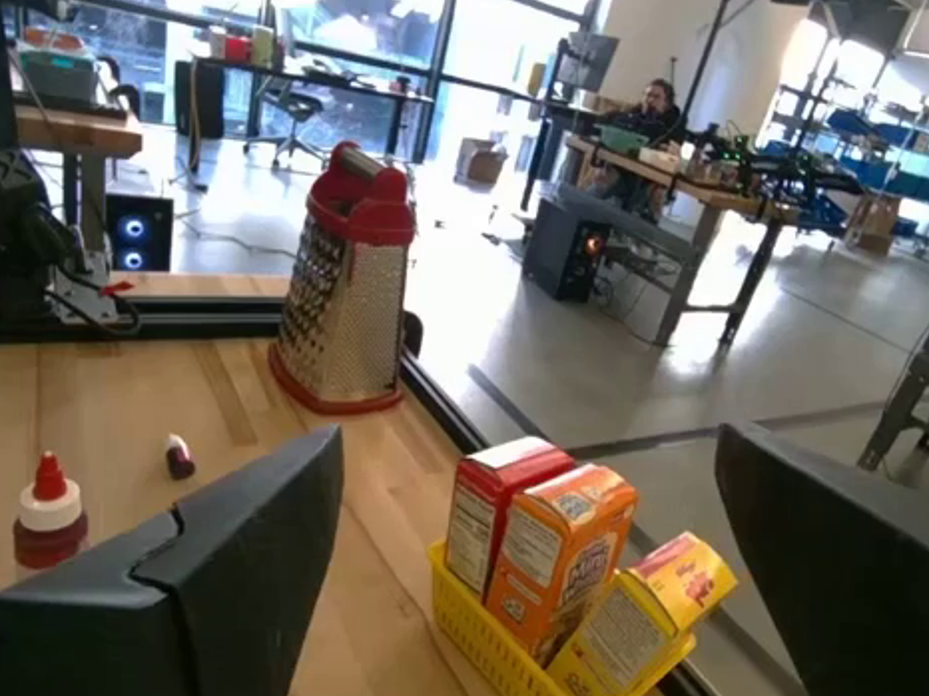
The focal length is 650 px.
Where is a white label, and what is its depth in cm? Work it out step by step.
Position in the image: (473, 509)
Opposite edges: (466, 582), (474, 492)
Apparent size = √((474 − 466)² + (582 − 492)²) = 90 px
Physical size ≈ 6.0 cm
Distance from the camera = focal length × physical size / apparent size = 650 × 6.0 / 90 = 43.3 cm
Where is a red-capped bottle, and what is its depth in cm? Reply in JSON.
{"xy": [52, 527], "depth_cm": 33.7}
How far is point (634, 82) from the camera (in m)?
4.48
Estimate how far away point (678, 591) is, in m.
0.34
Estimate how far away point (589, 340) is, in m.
3.27
